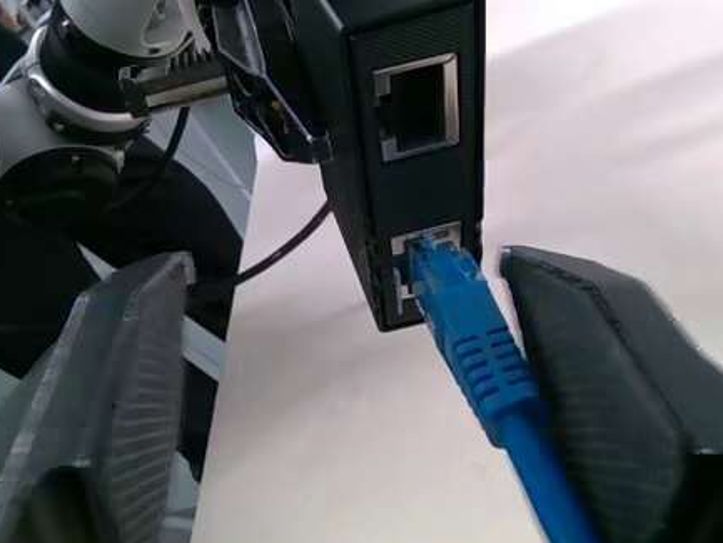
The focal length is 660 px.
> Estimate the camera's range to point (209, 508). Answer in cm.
27.7 cm.
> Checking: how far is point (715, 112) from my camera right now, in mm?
Looks like 300 mm.
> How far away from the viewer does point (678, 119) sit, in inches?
I'd estimate 12.1 in.
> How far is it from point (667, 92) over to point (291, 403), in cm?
About 22.9 cm apart.
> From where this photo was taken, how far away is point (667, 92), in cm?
The camera is 32.3 cm from point (667, 92).
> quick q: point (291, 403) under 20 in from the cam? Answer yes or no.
Yes
